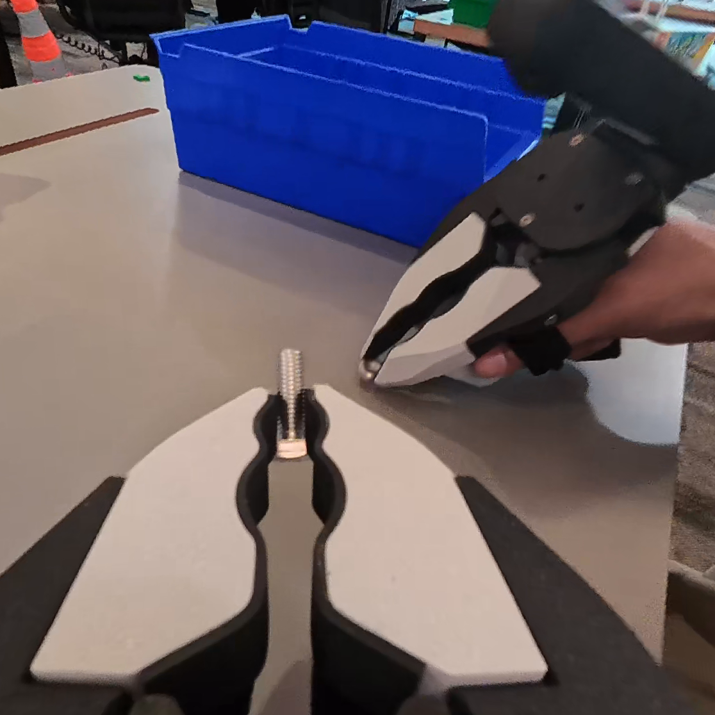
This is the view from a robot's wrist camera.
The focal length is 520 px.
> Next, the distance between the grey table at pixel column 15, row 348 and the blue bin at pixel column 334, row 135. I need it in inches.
Roughly 10.7 inches.
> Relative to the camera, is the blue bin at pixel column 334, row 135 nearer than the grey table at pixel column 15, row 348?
Nope.
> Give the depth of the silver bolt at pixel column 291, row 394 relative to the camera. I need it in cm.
Roughly 13.4 centimetres.
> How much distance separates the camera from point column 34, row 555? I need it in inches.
Roughly 2.7 inches.
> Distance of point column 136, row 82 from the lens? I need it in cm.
Roughly 71.5 centimetres.
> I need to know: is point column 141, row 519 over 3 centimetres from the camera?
Yep.
